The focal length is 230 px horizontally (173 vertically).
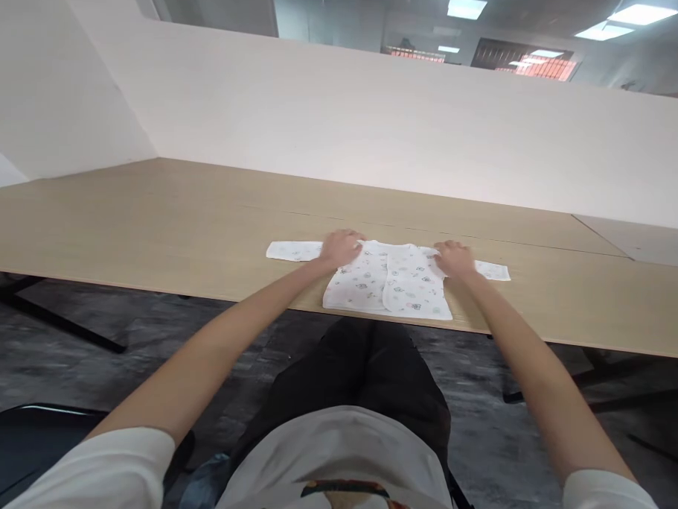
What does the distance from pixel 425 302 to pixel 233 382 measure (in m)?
0.921

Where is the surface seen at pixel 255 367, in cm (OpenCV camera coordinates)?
(-32.0, 59.2, 99.4)

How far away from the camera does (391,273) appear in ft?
1.624

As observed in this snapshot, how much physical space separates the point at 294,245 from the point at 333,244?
0.157 metres

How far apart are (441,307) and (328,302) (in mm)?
214

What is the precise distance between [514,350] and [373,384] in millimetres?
312

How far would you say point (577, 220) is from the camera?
0.825 m

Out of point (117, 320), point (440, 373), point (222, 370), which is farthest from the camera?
point (117, 320)

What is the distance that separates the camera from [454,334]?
1.105 metres

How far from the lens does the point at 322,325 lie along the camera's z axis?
1120 mm

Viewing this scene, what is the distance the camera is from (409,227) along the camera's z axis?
684 mm

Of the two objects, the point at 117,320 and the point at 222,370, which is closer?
the point at 222,370

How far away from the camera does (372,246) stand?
582 millimetres

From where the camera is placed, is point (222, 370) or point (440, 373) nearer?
point (222, 370)

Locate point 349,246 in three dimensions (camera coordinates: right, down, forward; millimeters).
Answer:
(23, -20, 455)

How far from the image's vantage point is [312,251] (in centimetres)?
56.8

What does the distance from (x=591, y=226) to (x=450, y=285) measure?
0.917 meters

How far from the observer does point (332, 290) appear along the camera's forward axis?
0.458 meters

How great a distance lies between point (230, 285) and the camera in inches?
19.68

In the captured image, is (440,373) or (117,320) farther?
(117,320)

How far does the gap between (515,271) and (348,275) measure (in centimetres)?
41.6

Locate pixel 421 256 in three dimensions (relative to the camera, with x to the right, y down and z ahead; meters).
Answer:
(0.206, 0.008, 0.552)

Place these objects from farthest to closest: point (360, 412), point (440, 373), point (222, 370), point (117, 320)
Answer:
1. point (117, 320)
2. point (440, 373)
3. point (360, 412)
4. point (222, 370)
